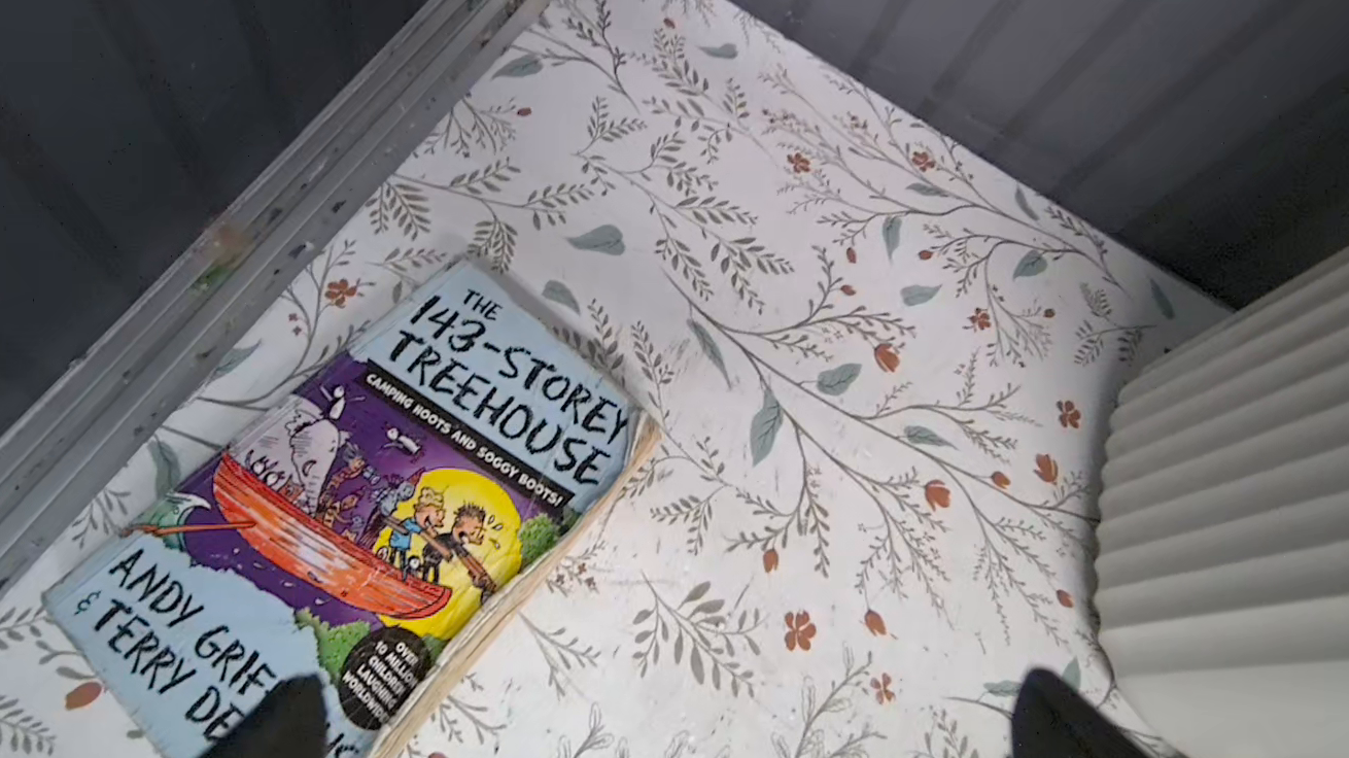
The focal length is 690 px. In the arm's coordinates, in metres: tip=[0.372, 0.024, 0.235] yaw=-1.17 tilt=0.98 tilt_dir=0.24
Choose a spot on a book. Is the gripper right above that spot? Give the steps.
Book: pixel (318, 559)
Spot straight below the gripper: (533, 723)
Gap right in the picture ≈ -0.087 m
Gap up in the picture ≈ 0.052 m
Picture right, in the arm's axes = (cos(yaw), sin(yaw)) = (cos(-1.17), sin(-1.17)) = (0.390, -0.921)
Picture up, in the arm's axes = (-sin(yaw), cos(yaw)) = (0.921, 0.390)
Move = gap right × picture right + gap up × picture up = -0.087 × (0.390, -0.921) + 0.052 × (0.921, 0.390) = (0.014, 0.100) m
Goal = tip + move = (0.372, 0.024) + (0.014, 0.100) = (0.386, 0.124) m
Length of the move = √(0.014² + 0.100²) = 0.101 m
Lined up (within 0.02 m)? 0.101 ≥ 0.02, so no
